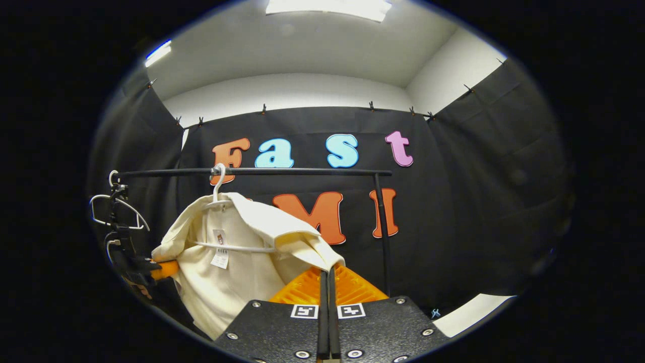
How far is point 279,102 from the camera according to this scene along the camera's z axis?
1956 mm

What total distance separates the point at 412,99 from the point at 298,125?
9.986 feet

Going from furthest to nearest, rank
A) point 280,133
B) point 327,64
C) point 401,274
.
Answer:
point 327,64
point 280,133
point 401,274

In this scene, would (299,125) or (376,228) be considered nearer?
(376,228)

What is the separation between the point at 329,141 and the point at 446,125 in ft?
4.33

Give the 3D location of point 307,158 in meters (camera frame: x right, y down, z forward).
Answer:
(-0.105, -0.197, 1.014)

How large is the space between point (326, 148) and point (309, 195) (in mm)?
386

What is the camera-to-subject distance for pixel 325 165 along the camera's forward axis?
100.5 cm

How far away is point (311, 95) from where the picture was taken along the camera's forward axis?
6.980 feet

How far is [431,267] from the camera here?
837 millimetres

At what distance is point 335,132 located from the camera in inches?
43.98

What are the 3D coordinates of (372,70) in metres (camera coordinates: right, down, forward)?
(0.980, -2.635, 2.325)

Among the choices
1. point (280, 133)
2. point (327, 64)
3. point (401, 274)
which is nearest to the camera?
point (401, 274)

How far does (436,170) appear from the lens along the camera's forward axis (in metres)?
1.11

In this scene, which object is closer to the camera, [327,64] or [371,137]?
[371,137]

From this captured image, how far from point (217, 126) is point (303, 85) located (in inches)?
73.62

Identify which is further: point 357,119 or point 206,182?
point 357,119

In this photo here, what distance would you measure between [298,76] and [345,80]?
88.4 cm

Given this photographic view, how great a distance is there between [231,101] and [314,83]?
1.44 meters

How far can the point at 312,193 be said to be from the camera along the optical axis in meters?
0.92

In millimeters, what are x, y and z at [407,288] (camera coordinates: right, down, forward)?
(579, 810, 782)

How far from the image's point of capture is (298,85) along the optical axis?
217.7cm

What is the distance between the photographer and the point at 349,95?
7.419ft
